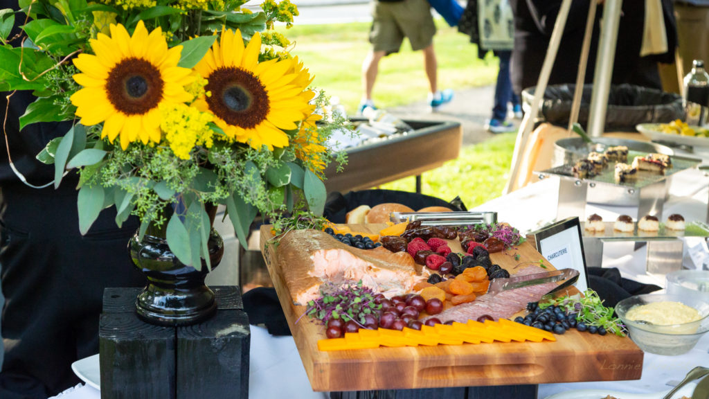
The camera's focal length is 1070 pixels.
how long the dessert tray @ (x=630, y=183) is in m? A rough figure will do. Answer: 0.3 m.
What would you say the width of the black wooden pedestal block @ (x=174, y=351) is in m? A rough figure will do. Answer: 0.2 m.
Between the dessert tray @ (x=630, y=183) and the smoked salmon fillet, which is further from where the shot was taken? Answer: The dessert tray.
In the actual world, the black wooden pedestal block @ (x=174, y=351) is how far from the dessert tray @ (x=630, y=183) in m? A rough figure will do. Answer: 1.2 m.
